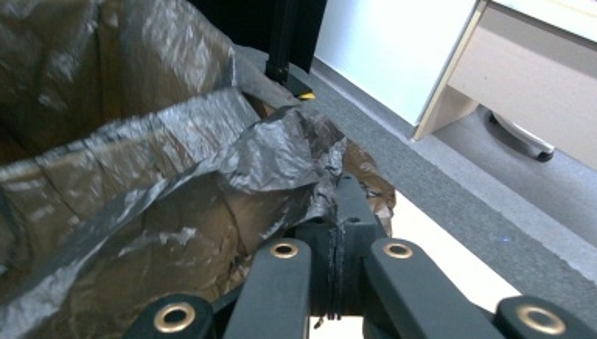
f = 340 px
- please estimate depth for the surface at (485, 129)
In metres, please. A rough figure will do.
- 1.9 m
- please estimate depth for the surface at (478, 210)
In metres, please. A rough figure will do.
- 1.4 m
- please estimate depth for the surface at (305, 30)
In metres, please. A rough figure will do.
- 1.6 m
- please estimate depth for the surface at (549, 136)
In metres, please. A rough figure will do.
- 1.3 m
- please estimate depth for the surface at (437, 120)
In metres, please. A rough figure will do.
- 1.7 m
